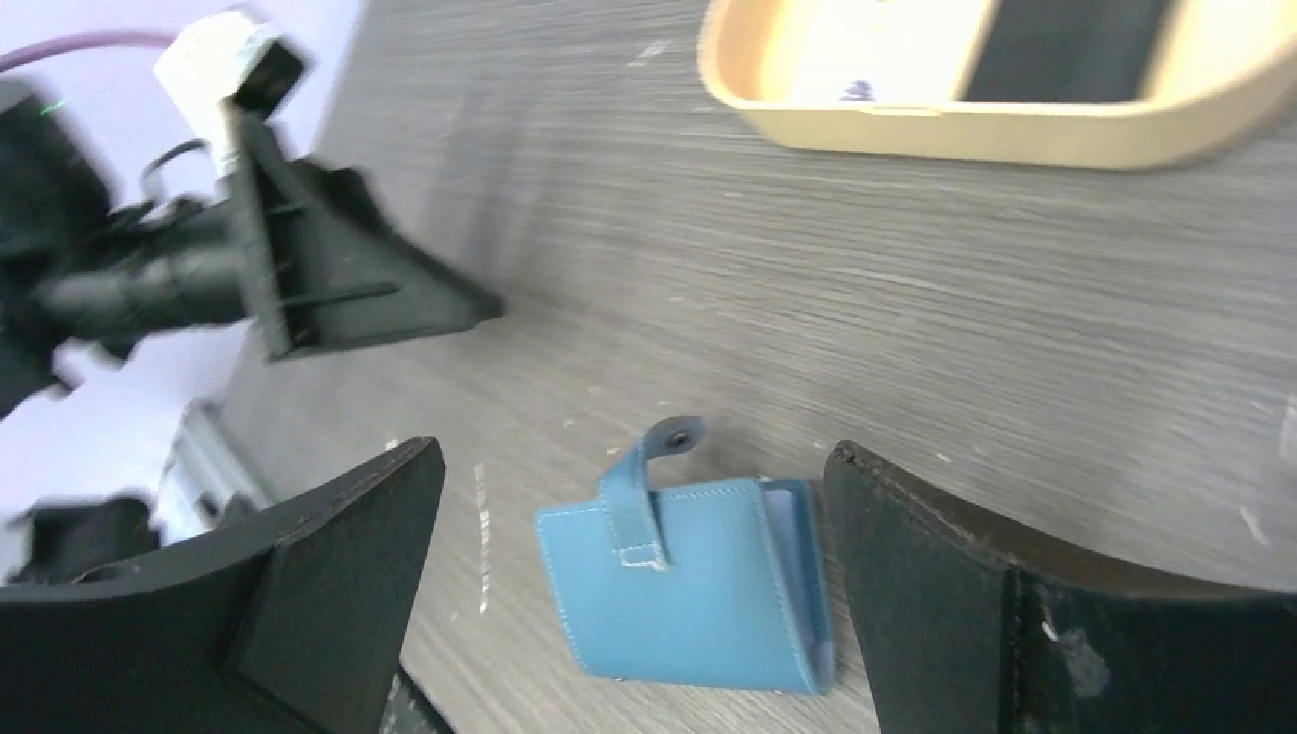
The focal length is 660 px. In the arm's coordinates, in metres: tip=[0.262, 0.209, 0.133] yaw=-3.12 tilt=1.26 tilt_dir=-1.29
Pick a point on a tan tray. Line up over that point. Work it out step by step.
Tan tray: pixel (1088, 133)
Spot straight below the gripper: (838, 500)
Offset right in the picture: about 0.096 m
Offset up in the picture: about 0.092 m
Picture right, in the arm's axes = (cos(yaw), sin(yaw)) = (cos(-3.12), sin(-3.12)) = (-1.000, -0.022)
Picture up, in the arm's axes = (-sin(yaw), cos(yaw)) = (0.022, -1.000)
Move = offset right * picture right + offset up * picture up = 0.096 * (-1.000, -0.022) + 0.092 * (0.022, -1.000) = (-0.094, -0.094) m
New position = tip + move = (0.262, 0.209) + (-0.094, -0.094) = (0.168, 0.115) m
Distance to move = sqrt((-0.094)^2 + (-0.094)^2) = 0.133 m
Lined up already (within 0.02 m)? 0.133 >= 0.02, so no
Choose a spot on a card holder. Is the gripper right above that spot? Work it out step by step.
Card holder: pixel (682, 565)
Spot straight below the gripper: (838, 500)
Offset right in the picture: about -0.046 m
Offset up in the picture: about -0.023 m
Picture right, in the arm's axes = (cos(yaw), sin(yaw)) = (cos(-3.12), sin(-3.12)) = (-1.000, -0.022)
Picture up, in the arm's axes = (-sin(yaw), cos(yaw)) = (0.022, -1.000)
Move = offset right * picture right + offset up * picture up = -0.046 * (-1.000, -0.022) + (-0.023) * (0.022, -1.000) = (0.045, 0.024) m
New position = tip + move = (0.262, 0.209) + (0.045, 0.024) = (0.307, 0.233) m
Distance to move = sqrt(0.045^2 + 0.024^2) = 0.051 m
Lined up (within 0.02 m)? 0.051 >= 0.02, so no
